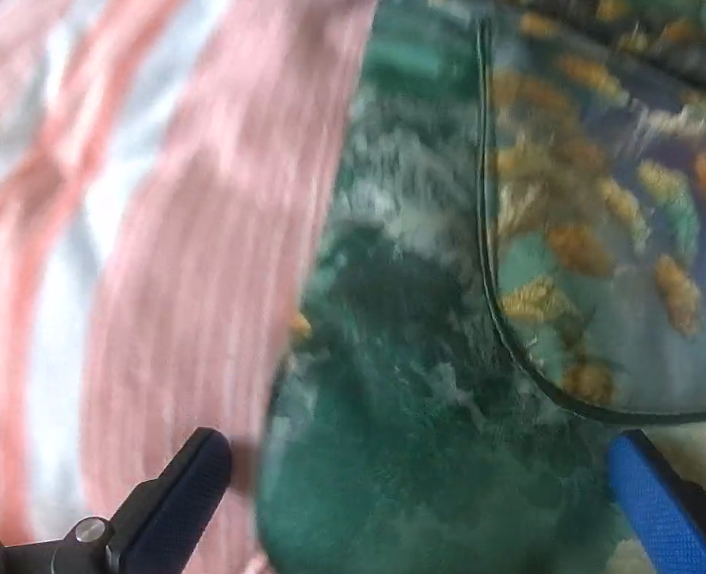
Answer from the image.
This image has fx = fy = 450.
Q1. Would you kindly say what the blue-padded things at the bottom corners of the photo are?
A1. The gripper's fingers

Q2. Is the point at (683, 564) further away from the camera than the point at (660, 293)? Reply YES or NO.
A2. NO.

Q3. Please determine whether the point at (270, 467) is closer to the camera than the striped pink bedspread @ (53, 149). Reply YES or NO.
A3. YES.

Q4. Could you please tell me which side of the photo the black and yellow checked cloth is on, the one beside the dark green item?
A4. It's pink, white and orange striped, on the left.

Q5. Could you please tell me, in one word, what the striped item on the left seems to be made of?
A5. Fabric

